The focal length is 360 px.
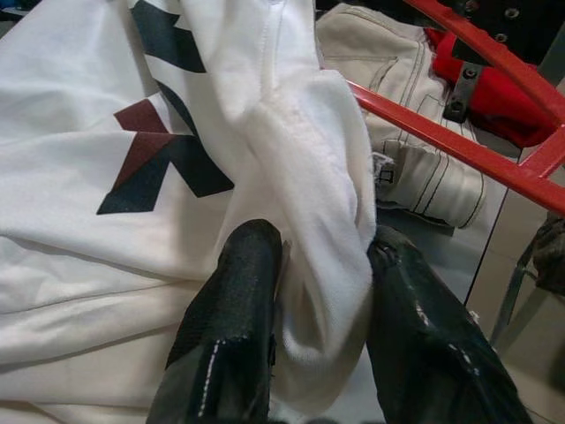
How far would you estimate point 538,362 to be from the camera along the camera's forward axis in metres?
0.911

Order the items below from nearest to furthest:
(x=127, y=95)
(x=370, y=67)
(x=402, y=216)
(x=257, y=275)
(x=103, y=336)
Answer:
(x=257, y=275), (x=103, y=336), (x=127, y=95), (x=402, y=216), (x=370, y=67)

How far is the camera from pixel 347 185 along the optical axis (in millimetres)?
73

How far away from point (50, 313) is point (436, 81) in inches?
16.90

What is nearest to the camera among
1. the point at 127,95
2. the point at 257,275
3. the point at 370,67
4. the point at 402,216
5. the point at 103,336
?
the point at 257,275

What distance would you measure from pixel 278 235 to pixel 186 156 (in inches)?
3.38

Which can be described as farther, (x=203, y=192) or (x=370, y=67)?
(x=370, y=67)

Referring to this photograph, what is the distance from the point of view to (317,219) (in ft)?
0.233

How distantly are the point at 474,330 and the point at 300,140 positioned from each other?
49mm

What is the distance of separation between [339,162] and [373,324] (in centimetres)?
3.4

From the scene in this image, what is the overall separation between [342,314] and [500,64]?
11.2 cm

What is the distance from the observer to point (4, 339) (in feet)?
0.347

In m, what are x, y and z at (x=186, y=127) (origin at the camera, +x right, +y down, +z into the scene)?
(-0.043, -0.037, 0.155)

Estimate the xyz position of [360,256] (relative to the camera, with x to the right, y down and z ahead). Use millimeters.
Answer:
(15, 9, 72)

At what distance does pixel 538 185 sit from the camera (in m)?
0.096

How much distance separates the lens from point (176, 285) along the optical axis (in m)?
0.125

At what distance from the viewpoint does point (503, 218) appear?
0.267 metres

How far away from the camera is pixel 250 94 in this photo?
4.19 inches

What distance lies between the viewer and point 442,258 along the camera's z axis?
0.764 ft

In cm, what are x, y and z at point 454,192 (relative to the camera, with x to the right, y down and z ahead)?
(11.0, -1.4, 23.3)

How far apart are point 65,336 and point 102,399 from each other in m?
0.026

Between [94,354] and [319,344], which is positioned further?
[94,354]

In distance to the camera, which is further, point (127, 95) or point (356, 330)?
point (127, 95)
